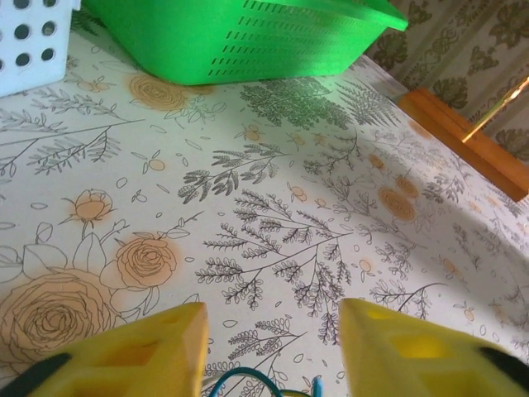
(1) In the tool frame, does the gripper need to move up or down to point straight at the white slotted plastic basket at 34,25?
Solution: Up
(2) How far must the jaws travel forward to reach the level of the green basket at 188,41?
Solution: Approximately 17.1 cm
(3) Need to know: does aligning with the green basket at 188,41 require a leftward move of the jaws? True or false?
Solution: True
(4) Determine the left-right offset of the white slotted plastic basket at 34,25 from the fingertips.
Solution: 11.9 cm left
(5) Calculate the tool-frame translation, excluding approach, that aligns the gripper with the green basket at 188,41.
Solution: 5.6 cm left, then 7.3 cm up
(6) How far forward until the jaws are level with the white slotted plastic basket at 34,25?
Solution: Approximately 11.2 cm
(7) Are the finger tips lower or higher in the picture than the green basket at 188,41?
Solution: Lower
